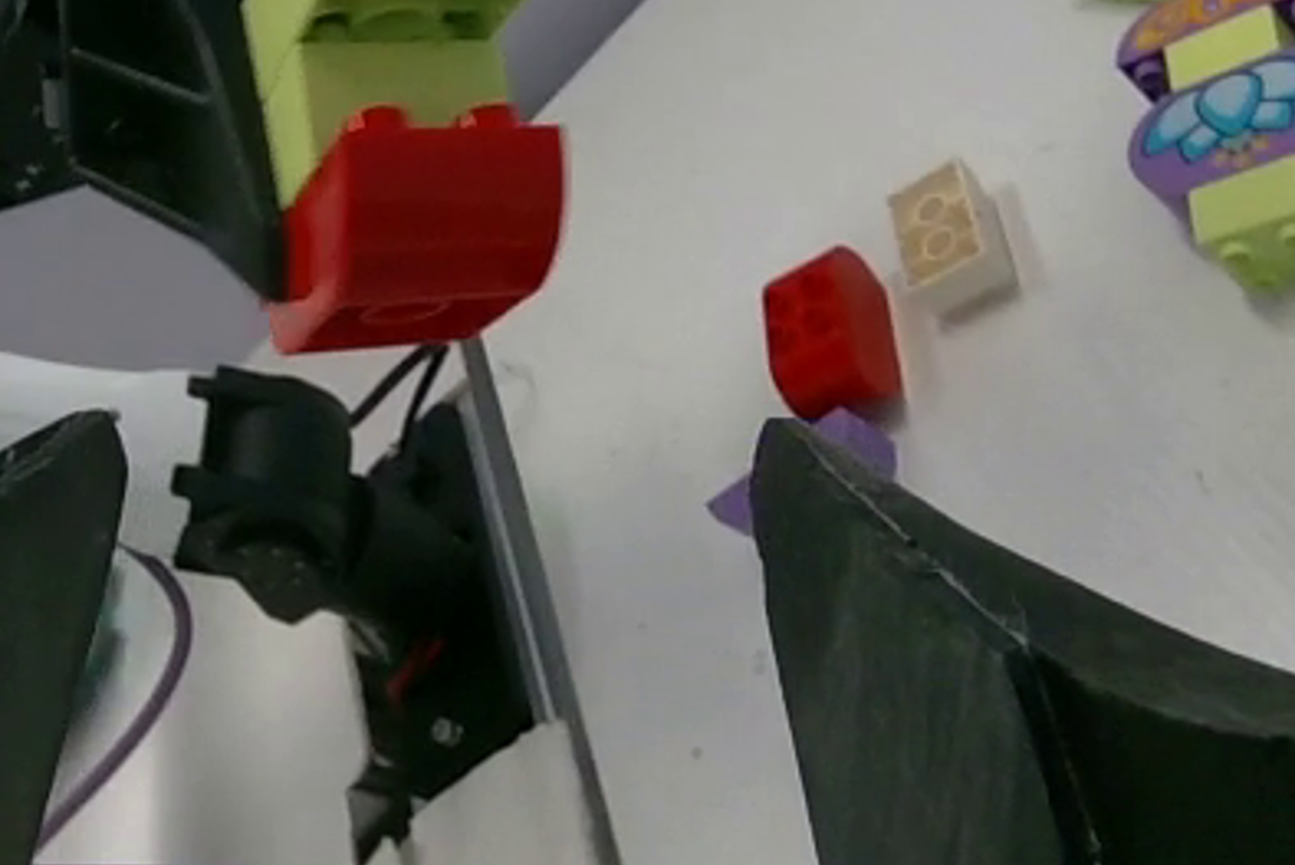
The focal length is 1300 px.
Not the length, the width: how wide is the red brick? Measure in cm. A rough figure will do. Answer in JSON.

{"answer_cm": 4}

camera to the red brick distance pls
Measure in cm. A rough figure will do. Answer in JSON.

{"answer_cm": 17}

